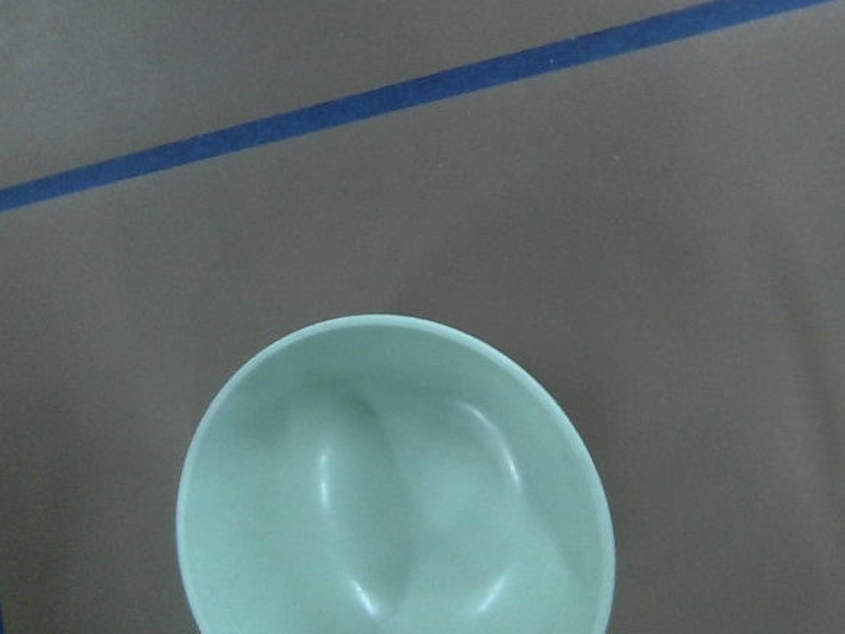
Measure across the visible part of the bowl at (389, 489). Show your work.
True size ≈ 12.9 cm
Opposite edges: (181, 480), (598, 480)
Size in the image = 598 − 181 = 417 px
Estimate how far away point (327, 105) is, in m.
0.259
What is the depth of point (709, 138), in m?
0.228
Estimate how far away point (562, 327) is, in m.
0.241
